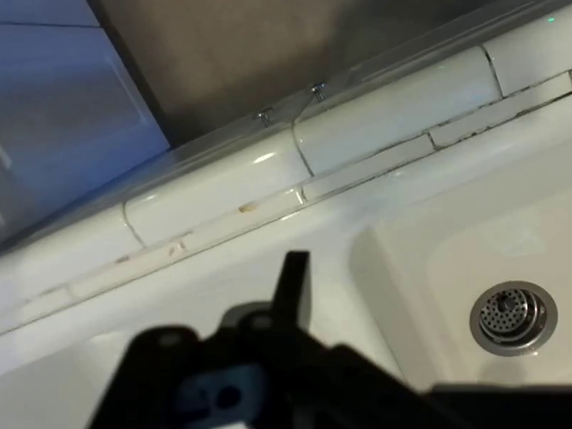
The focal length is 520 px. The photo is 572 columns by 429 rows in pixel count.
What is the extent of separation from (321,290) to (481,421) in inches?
14.39

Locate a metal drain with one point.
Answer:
[515, 318]

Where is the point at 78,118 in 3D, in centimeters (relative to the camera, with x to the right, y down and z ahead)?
(-30.4, -14.3, 82.2)

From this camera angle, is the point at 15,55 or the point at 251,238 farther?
the point at 15,55

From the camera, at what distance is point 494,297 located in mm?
646

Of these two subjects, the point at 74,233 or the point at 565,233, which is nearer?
the point at 74,233

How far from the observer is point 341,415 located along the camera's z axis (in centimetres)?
8.3

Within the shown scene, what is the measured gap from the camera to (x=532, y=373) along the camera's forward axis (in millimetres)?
664

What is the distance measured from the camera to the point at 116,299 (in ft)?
1.488

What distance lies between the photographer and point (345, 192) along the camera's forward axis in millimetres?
390

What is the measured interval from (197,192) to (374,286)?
0.211 metres

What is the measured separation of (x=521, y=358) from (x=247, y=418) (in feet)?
2.135

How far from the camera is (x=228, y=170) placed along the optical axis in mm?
398

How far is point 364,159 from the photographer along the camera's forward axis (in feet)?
1.245

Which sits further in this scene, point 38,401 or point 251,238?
point 38,401

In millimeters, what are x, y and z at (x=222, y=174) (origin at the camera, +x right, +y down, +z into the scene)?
(-47, -30, 400)

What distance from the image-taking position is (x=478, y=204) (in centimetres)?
59.9

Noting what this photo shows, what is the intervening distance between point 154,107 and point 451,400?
3.808ft
